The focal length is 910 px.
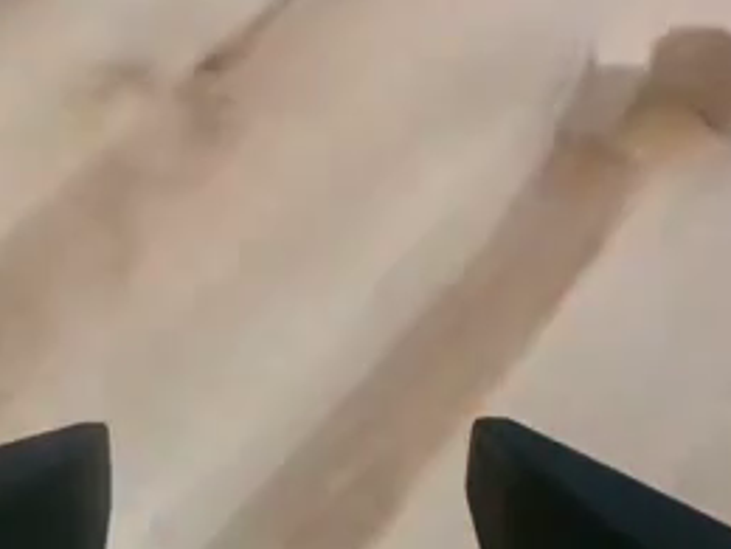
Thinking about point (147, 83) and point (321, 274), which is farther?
point (147, 83)

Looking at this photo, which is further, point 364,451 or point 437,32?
point 437,32

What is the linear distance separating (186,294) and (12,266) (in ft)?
0.16

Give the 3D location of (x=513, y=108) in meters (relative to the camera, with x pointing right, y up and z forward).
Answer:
(0.043, 0.050, 0.291)

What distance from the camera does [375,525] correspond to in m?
0.22

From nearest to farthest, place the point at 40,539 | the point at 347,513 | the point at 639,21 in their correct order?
the point at 40,539, the point at 347,513, the point at 639,21

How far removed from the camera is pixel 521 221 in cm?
26.9

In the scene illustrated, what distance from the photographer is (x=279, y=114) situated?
0.28 metres

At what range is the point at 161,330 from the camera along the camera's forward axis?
0.776 feet

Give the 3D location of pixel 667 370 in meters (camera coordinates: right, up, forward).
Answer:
(0.076, -0.025, 0.250)

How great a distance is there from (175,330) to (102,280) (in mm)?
26

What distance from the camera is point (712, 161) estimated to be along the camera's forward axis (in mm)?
289

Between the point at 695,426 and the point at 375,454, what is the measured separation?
0.08m

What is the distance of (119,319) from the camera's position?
0.24 m

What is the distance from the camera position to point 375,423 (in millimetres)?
231

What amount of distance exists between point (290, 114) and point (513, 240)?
76 mm

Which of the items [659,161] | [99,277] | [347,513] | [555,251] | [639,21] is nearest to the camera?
[347,513]

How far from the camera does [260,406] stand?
22.9cm

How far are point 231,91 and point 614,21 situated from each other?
127 mm

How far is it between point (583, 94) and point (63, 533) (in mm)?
233

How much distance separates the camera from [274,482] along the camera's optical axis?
0.719ft

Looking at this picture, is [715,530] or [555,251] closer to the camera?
[715,530]

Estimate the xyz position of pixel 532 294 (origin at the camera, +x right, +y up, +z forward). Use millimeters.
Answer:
(43, -6, 257)
